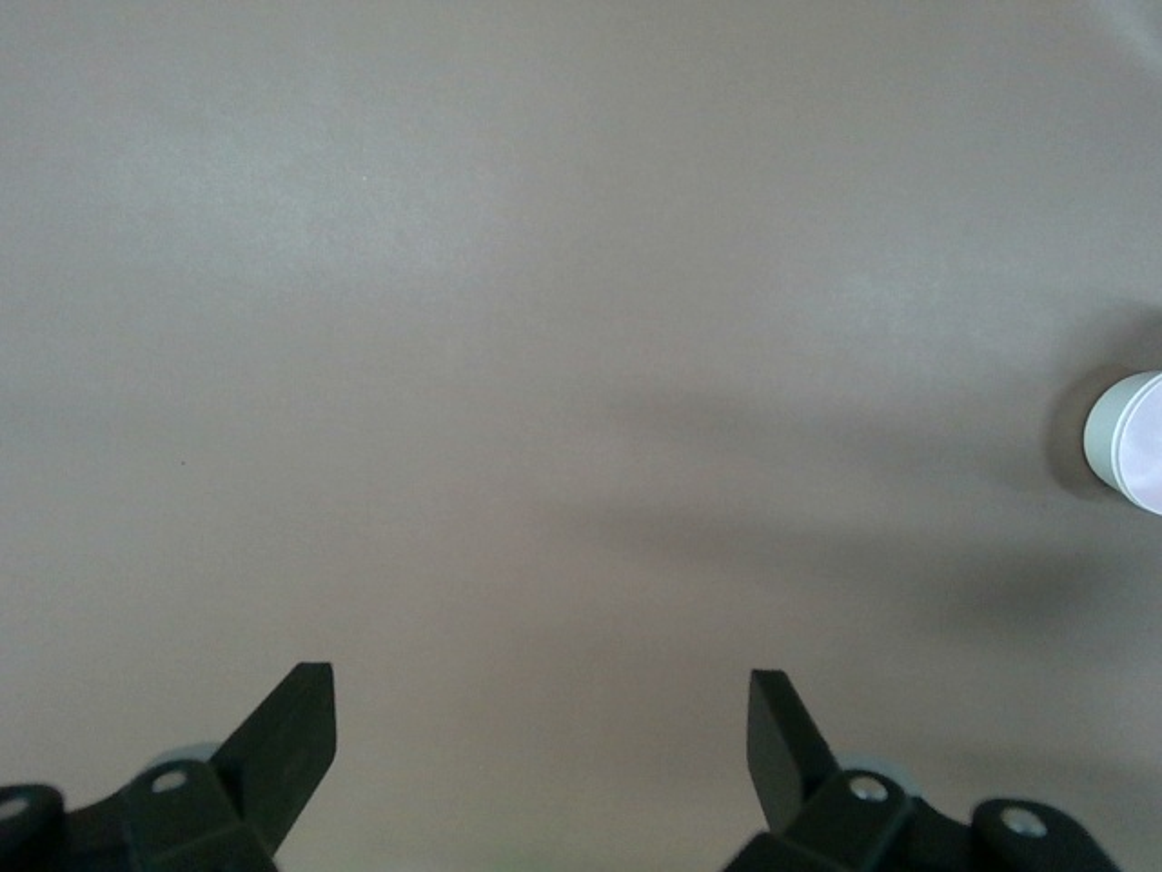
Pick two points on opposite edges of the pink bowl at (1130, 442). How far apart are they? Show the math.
Physical size ≈ 9.2 cm
Edges: (1121, 380), (1121, 495)
Size in the image = 495 − 380 = 115 px
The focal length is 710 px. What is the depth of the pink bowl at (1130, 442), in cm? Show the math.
Distance from the camera = focal length × physical size ÷ size in the image = 710 × 9.2 ÷ 115 = 56.8 cm
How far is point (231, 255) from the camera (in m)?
0.508
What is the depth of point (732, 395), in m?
0.551
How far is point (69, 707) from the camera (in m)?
0.560
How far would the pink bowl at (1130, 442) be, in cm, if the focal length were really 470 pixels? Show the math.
Distance from the camera = focal length × physical size ÷ size in the image = 470 × 9.2 ÷ 115 = 37.6 cm
